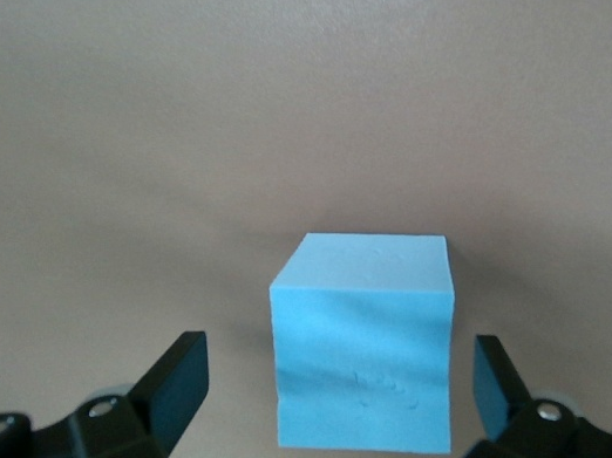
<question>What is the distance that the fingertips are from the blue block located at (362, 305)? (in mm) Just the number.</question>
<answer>34</answer>
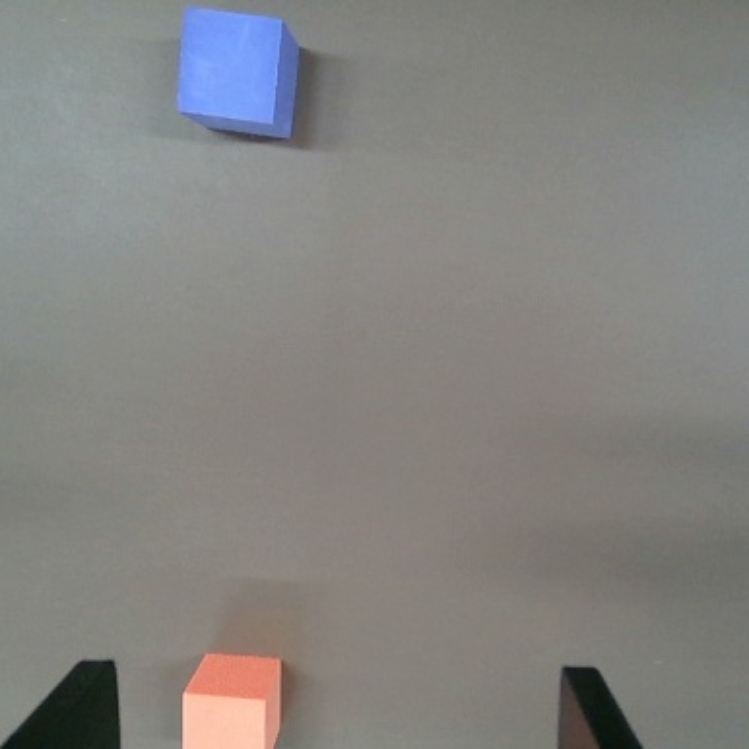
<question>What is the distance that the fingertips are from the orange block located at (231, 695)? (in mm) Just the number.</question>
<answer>417</answer>
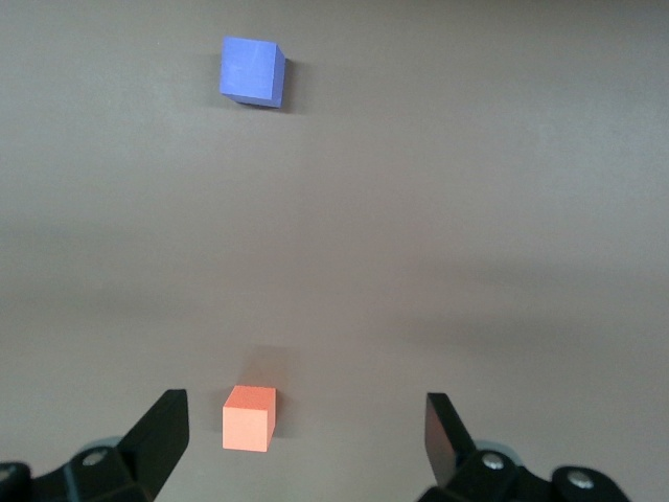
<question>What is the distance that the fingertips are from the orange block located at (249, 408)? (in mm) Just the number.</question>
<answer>417</answer>
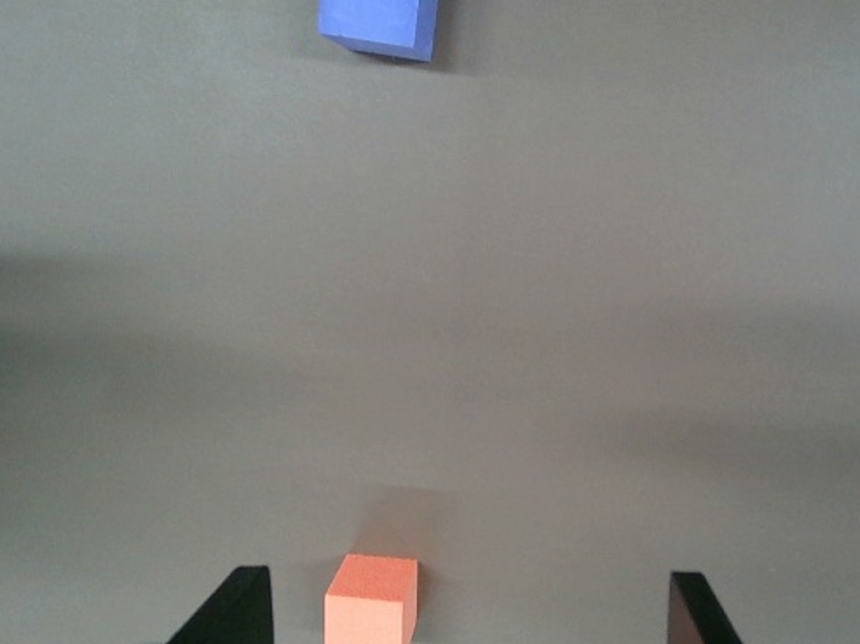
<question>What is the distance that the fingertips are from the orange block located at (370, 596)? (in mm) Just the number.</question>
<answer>391</answer>
